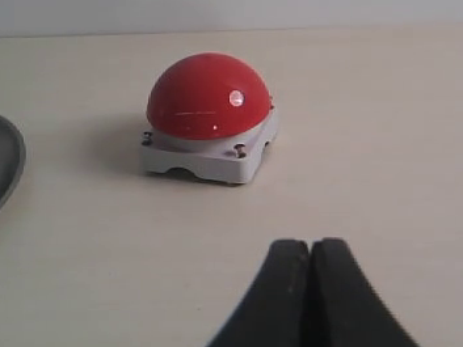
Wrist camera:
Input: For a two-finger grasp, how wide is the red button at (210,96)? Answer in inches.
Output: around 3.3 in
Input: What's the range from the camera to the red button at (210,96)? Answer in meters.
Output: around 0.444 m
